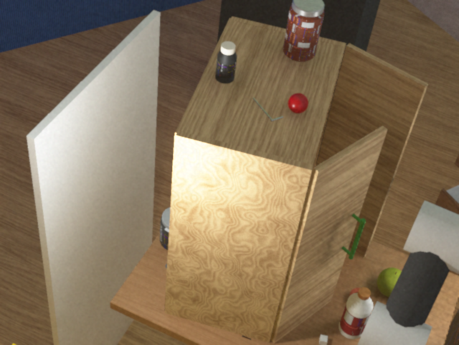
How far back from the lens is the bottle located at (356, 314) (metres)? Tell me briefly.
Answer: The distance from the camera to the bottle located at (356, 314) is 1.90 m.
How far back from the lens is the ball located at (297, 103) (metres)? Tell me briefly.
Answer: The distance from the camera to the ball located at (297, 103) is 1.57 m.
How far back from the lens is the jar located at (303, 29) (metres)? Tell me briefly.
Answer: The distance from the camera to the jar located at (303, 29) is 1.66 m.
